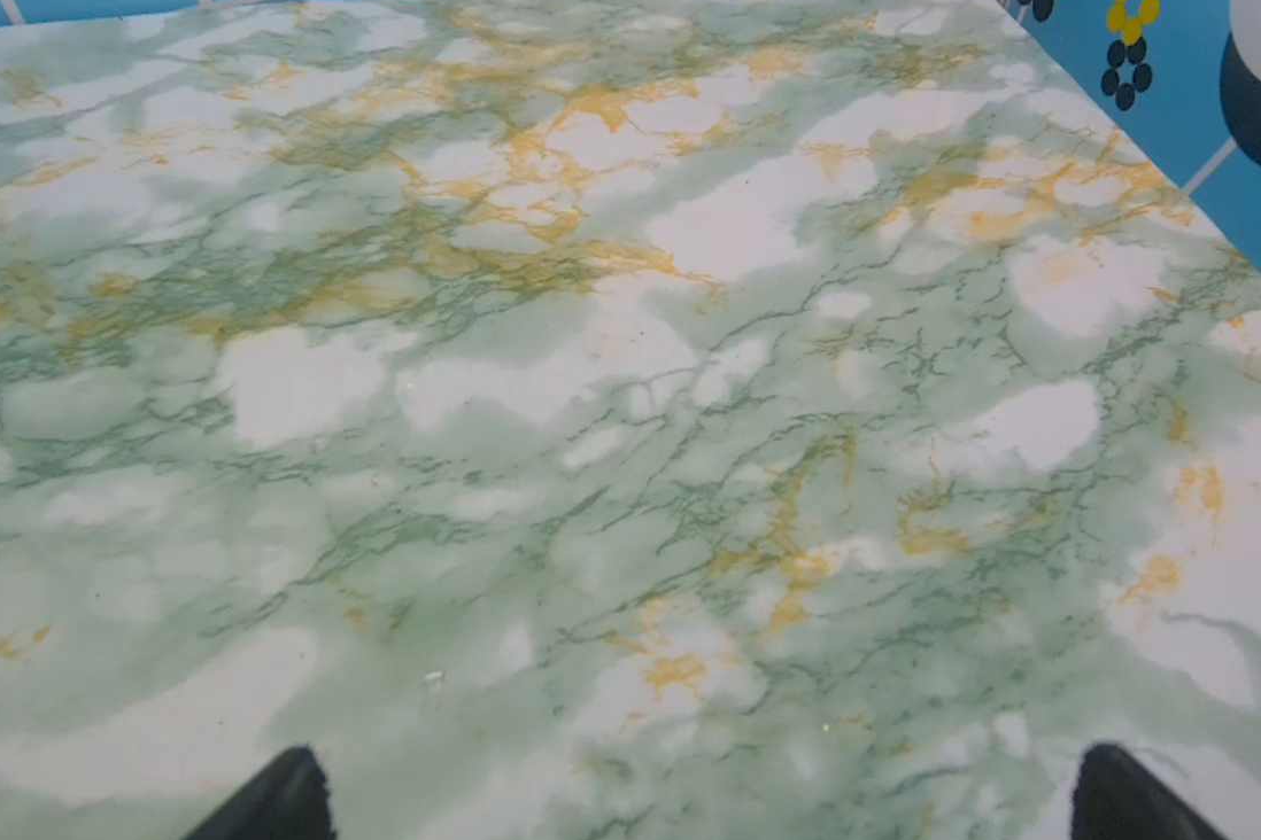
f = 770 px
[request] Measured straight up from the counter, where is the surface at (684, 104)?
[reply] Around 0.0cm
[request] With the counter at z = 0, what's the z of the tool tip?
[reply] Around 7.0cm
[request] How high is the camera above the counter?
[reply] Around 17.4cm
